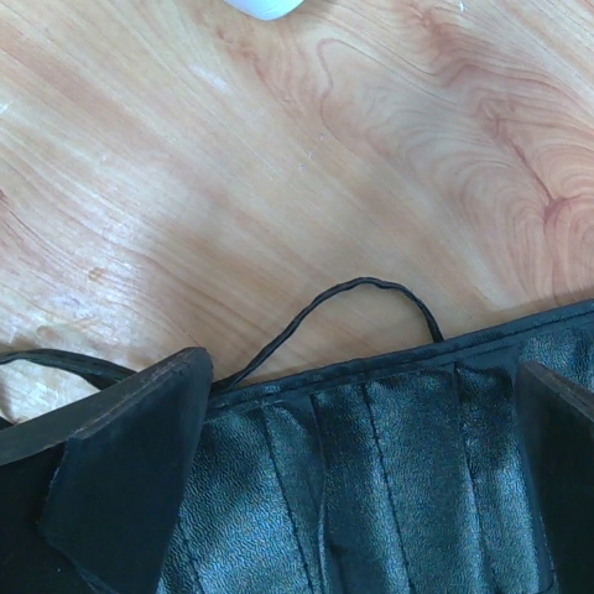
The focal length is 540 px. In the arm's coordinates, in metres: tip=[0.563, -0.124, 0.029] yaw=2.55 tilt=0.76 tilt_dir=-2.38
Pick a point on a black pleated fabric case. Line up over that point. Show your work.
Black pleated fabric case: pixel (355, 495)
Spot straight below the gripper: (354, 360)
Offset right in the picture ≈ 0.000 m
Offset up in the picture ≈ -0.043 m
Picture right, in the arm's axes = (cos(yaw), sin(yaw)) = (cos(2.55), sin(2.55)) = (-0.830, 0.558)
Picture up, in the arm's axes = (-sin(yaw), cos(yaw)) = (-0.558, -0.830)
Move = offset right · picture right + offset up · picture up = 0.000 · (-0.830, 0.558) + (-0.043) · (-0.558, -0.830) = (0.024, 0.036) m
Target = tip + move = (0.563, -0.124) + (0.024, 0.036) = (0.587, -0.088) m
Distance to move = √(0.024² + 0.036²) = 0.043 m
Lined up before moving (within 0.02 m)? 0.043 ≥ 0.02, so no
